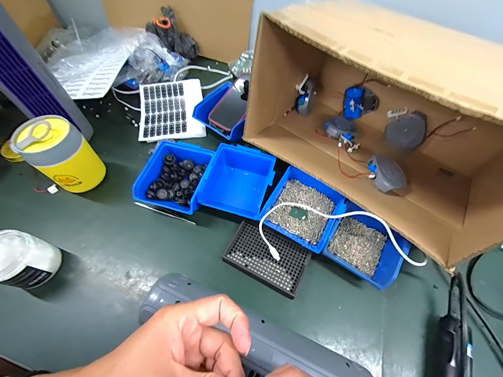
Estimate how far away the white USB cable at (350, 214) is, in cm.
39.6
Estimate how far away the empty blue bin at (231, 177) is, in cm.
47.0
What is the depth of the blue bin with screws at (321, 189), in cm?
43.6
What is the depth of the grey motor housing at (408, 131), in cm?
53.2
